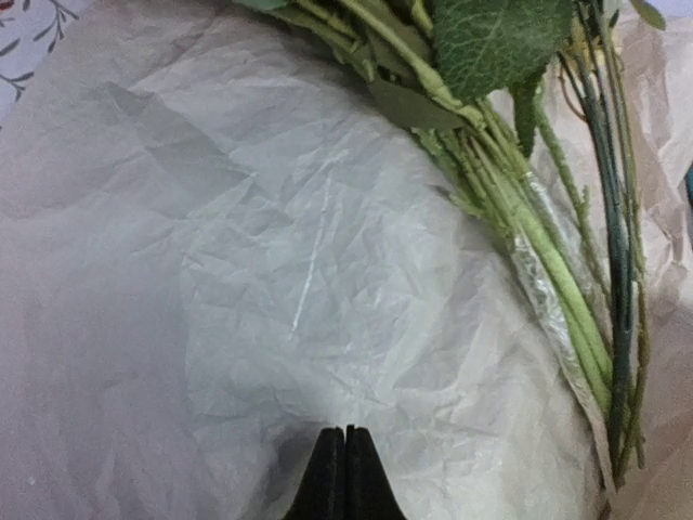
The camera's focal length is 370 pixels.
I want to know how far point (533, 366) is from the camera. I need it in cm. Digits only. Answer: 12.7
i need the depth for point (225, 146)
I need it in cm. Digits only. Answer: 9.9
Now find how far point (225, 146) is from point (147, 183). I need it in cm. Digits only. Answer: 2.4
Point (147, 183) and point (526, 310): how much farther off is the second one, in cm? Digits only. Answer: 3.8
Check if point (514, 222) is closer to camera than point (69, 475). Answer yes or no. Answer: no
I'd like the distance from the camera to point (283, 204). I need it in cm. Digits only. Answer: 10.2
